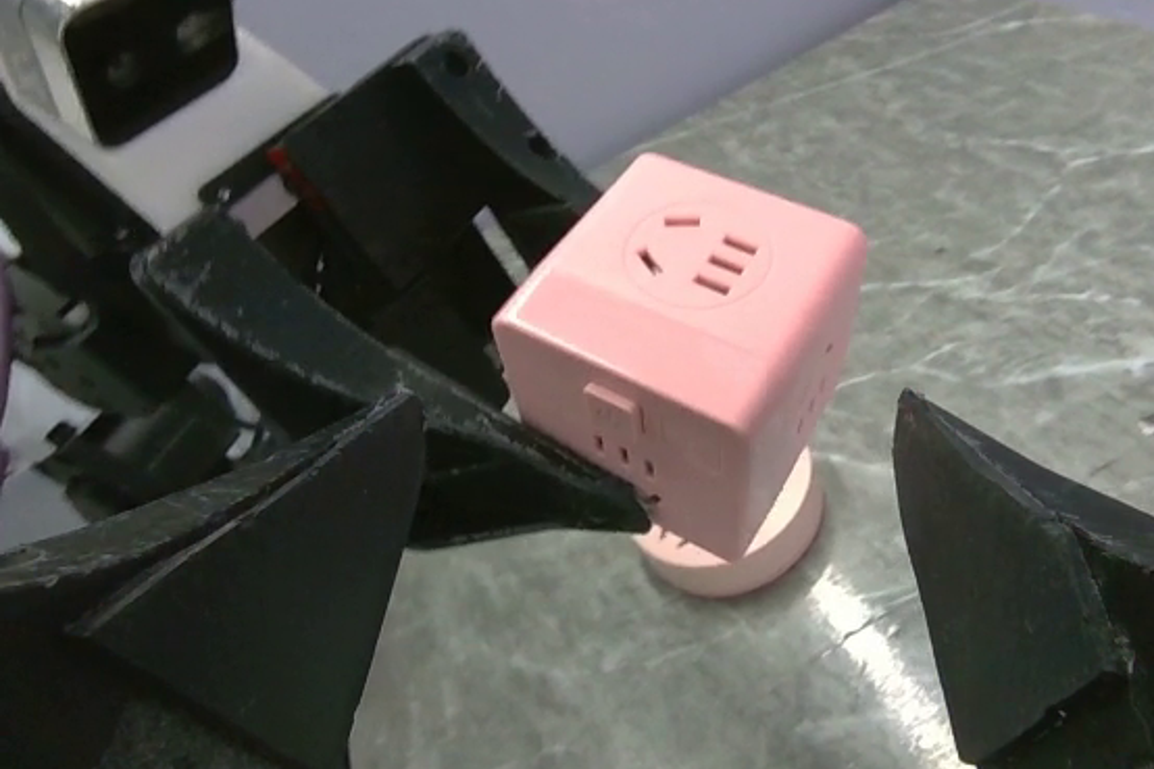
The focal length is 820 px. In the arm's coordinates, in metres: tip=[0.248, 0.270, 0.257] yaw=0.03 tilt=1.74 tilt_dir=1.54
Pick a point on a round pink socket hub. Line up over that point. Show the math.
Round pink socket hub: at (788, 532)
Spot straight below the gripper: (667, 444)
Error right in the picture ≈ -0.019 m, after correcting for the viewing angle (in raw pixels, the point is right of the landing spot)
Error up in the picture ≈ 0.128 m, after correcting for the viewing angle (in raw pixels, the point is below the landing spot)
Picture right, in the arm's axes = (cos(yaw), sin(yaw)) = (cos(0.03), sin(0.03)) = (1.000, 0.030)
Picture up, in the arm's axes = (-sin(yaw), cos(yaw)) = (-0.030, 1.000)
Move = error right × picture right + error up × picture up = -0.019 × (1.000, 0.030) + 0.128 × (-0.030, 1.000) = (-0.023, 0.127) m
New position = tip + move = (0.248, 0.270) + (-0.023, 0.127) = (0.225, 0.397) m
Distance to move = √((-0.023)² + 0.127²) = 0.129 m
Lined up before moving (within 0.02 m)? 0.129 ≥ 0.02, so no
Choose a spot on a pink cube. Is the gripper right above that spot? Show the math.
Pink cube: at (673, 340)
Spot straight below the gripper: (667, 444)
Error right in the picture ≈ 0.005 m
Error up in the picture ≈ 0.014 m
Picture right, in the arm's axes = (cos(yaw), sin(yaw)) = (cos(0.03), sin(0.03)) = (1.000, 0.030)
Picture up, in the arm's axes = (-sin(yaw), cos(yaw)) = (-0.030, 1.000)
Move = error right × picture right + error up × picture up = 0.005 × (1.000, 0.030) + 0.014 × (-0.030, 1.000) = (0.005, 0.014) m
New position = tip + move = (0.248, 0.270) + (0.005, 0.014) = (0.253, 0.284) m
Distance to move = √(0.005² + 0.014²) = 0.015 m
Lined up (within 0.02 m)? 0.015 < 0.02, so yes
